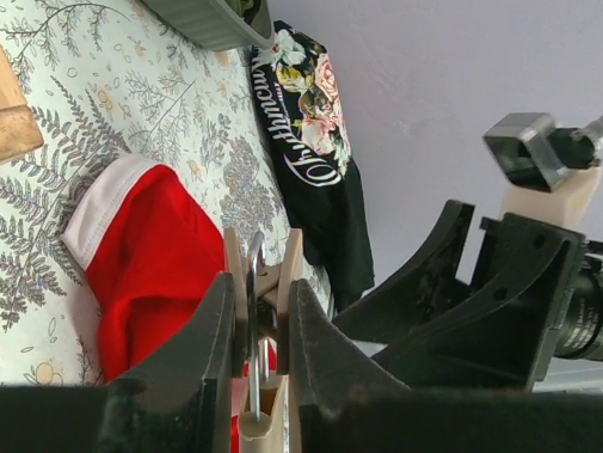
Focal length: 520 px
Operator: Along the viewing direction, how far away is the spot at x=302, y=372? A rough figure will do. Spell it out.
Robot: eight centimetres
Operator: What depth does the camera see the spot at x=77, y=191 at? A rough figure will do. Spell it out.
Robot: twenty-seven centimetres
Operator: Tell me how far into the scene the spot at x=557, y=29 sits, measured from the camera. A rough figure will do. Spell it out.
Robot: sixty-eight centimetres
Operator: What's the distance to the spot at x=259, y=427 from the camera position? A rough figure will do. Spell it out.
Robot: twelve centimetres
Operator: Camera distance of the spot at x=534, y=356? A rough figure will do. Spell it out.
Robot: twenty-seven centimetres
Operator: Report the depth value at the spot at x=53, y=279. A rough figure will do. Spell it out.
Robot: twenty-four centimetres
Operator: does the camera sit more than 58 centimetres from the spot at x=374, y=153
Robot: yes
